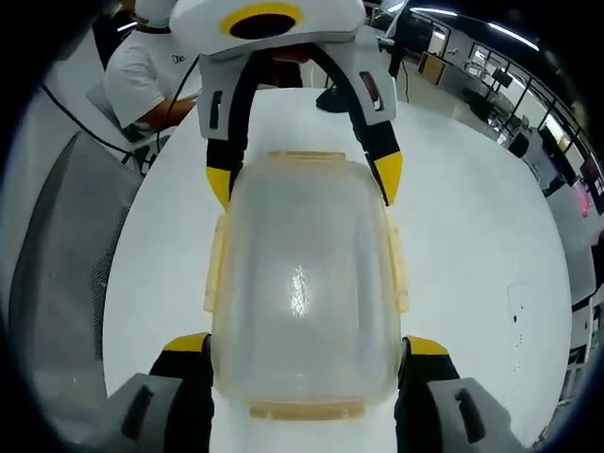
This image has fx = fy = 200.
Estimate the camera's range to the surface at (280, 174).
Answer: 13.7 centimeters
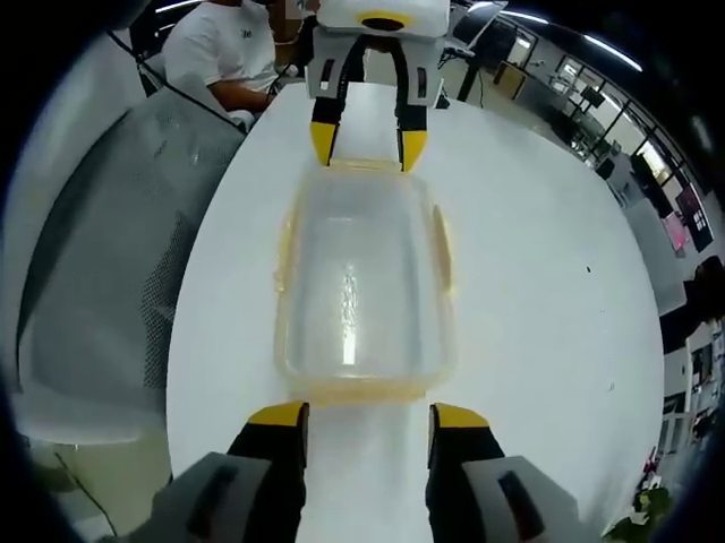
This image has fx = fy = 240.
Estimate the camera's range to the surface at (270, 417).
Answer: 8.3 centimeters
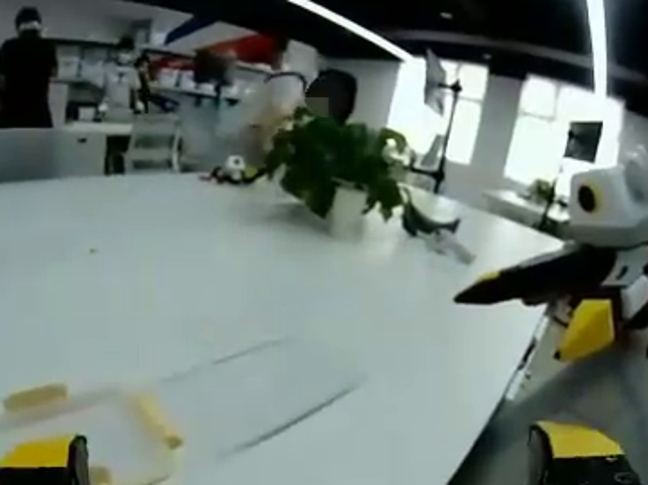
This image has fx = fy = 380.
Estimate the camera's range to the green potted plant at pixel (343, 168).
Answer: 88.0 centimeters
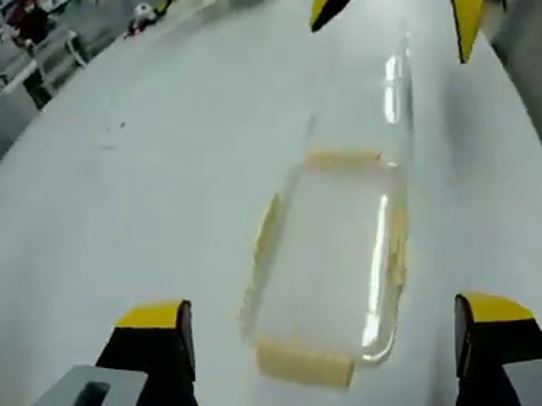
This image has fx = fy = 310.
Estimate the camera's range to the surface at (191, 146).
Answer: 38.2 centimeters
